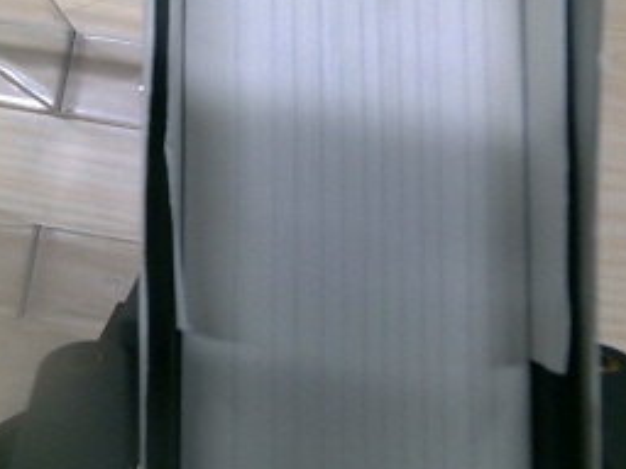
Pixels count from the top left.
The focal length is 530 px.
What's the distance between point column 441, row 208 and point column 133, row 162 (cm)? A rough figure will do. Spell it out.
twenty-two centimetres
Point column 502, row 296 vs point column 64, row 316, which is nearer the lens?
point column 502, row 296
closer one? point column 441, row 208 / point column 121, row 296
point column 441, row 208
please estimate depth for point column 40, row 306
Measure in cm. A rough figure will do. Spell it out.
twenty-five centimetres
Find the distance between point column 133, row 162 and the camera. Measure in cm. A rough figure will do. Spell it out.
twenty-five centimetres
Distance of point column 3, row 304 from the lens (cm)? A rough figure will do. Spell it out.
twenty-four centimetres
